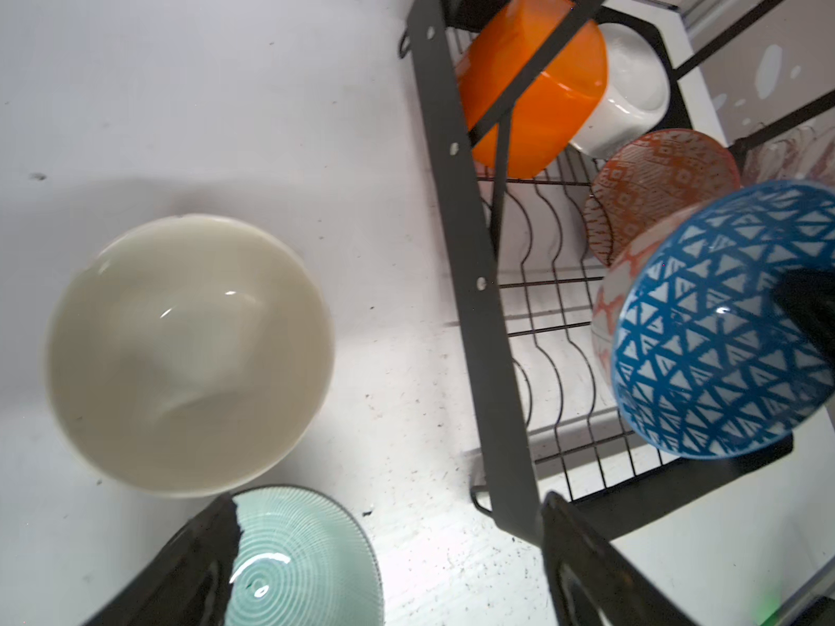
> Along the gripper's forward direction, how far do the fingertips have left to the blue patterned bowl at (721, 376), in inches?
Roughly 3.5 inches.
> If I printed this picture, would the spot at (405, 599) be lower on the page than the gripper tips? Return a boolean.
True.
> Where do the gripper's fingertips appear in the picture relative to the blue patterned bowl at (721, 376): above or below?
The gripper's fingertips appear below the blue patterned bowl at (721, 376) in the picture.
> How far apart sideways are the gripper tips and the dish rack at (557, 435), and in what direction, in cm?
Something like 14.2 centimetres right.
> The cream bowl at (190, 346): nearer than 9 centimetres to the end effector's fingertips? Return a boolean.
false
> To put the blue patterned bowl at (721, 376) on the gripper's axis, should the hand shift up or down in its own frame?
Move down.
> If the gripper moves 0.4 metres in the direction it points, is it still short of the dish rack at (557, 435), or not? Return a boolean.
false
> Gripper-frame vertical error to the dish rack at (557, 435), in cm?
The up/down offset of the dish rack at (557, 435) from the tool axis, in gripper coordinates, is 12.9 centimetres down.
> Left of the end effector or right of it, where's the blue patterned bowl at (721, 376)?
Hmm, right.
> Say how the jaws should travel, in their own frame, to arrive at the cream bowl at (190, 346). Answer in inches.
It's 4.4 inches left, 0.9 inches down and 4.5 inches forward in the gripper's frame.
